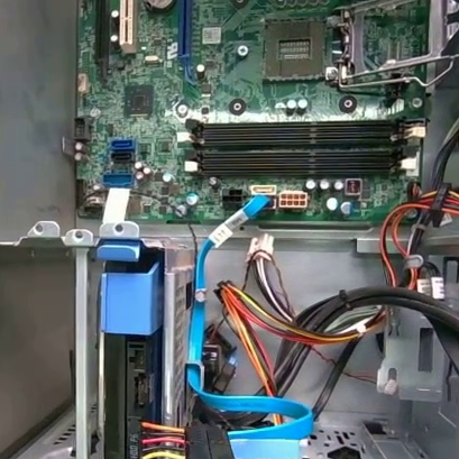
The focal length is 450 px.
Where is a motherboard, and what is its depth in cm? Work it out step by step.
Pixel: (216, 103)
Edges: (77, 112), (424, 112)
Size in pixels = 424 - 77 = 347 px
Real size ≈ 24.2 cm
Depth = focal length * real size / size in pixels = 450 * 24.2 / 347 = 31.4 cm
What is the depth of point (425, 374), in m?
0.26
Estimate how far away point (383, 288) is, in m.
0.25
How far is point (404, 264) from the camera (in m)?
0.28
